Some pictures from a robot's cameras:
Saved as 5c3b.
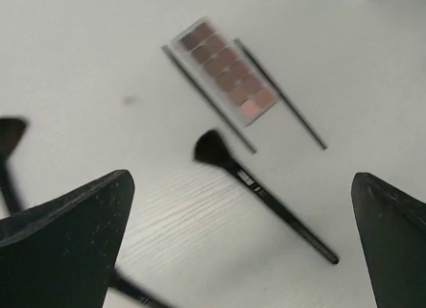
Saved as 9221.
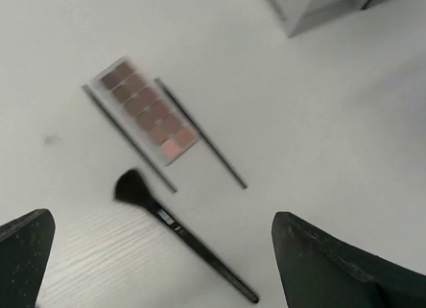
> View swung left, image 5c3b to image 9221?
no
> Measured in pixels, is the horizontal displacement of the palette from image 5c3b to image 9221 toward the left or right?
left
